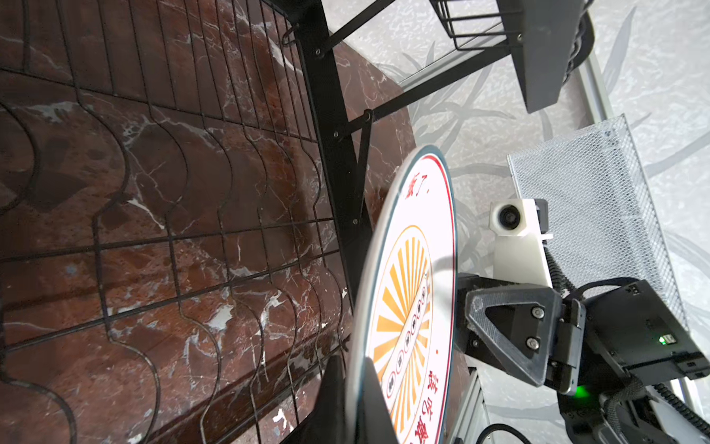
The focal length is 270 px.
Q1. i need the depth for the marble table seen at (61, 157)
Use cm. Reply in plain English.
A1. The z-distance from the camera to the marble table seen at (61, 157) is 16.0 cm.

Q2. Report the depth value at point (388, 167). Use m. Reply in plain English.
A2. The camera sees point (388, 167) at a depth of 0.528 m.

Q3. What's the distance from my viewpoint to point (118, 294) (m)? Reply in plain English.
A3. The estimated depth of point (118, 294) from the camera is 0.168 m.

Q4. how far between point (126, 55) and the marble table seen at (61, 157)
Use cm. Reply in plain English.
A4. Point (126, 55) and the marble table seen at (61, 157) sit about 8.9 cm from each other.

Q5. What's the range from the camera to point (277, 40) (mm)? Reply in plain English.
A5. From where the picture was taken, point (277, 40) is about 338 mm away.

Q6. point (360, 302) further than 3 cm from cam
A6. yes

